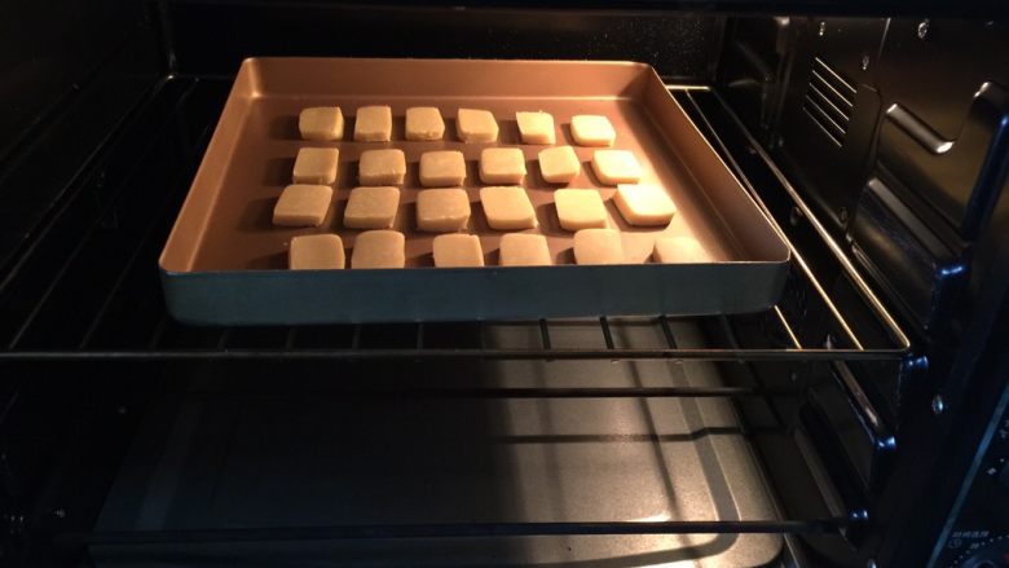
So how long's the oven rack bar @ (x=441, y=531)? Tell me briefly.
That's around 32.6 centimeters.
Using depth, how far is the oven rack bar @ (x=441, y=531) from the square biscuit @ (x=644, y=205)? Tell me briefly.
approx 18.4 centimeters
